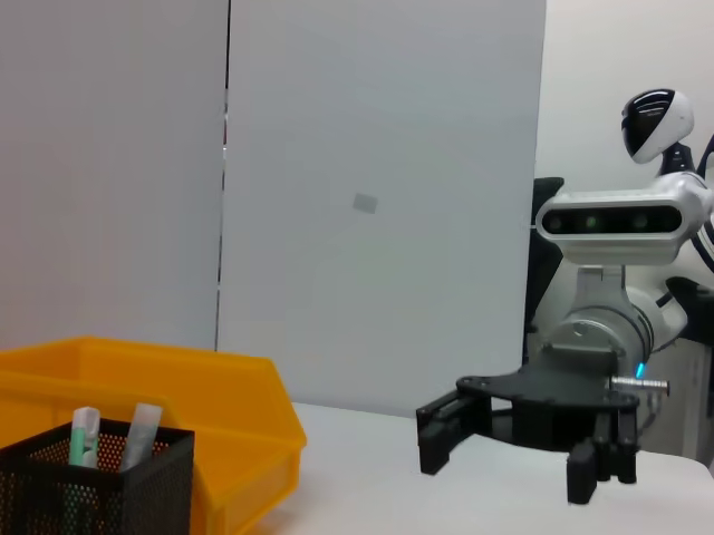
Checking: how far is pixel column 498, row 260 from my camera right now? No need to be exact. It's about 802 mm away.
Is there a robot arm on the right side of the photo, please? Yes, there is.
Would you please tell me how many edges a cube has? A cube has twelve edges.
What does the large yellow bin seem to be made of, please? Smooth plastic
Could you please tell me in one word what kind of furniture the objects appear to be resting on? Table
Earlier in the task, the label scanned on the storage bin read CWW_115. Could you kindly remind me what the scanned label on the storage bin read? The scanned label on the storage bin read CWW_115.
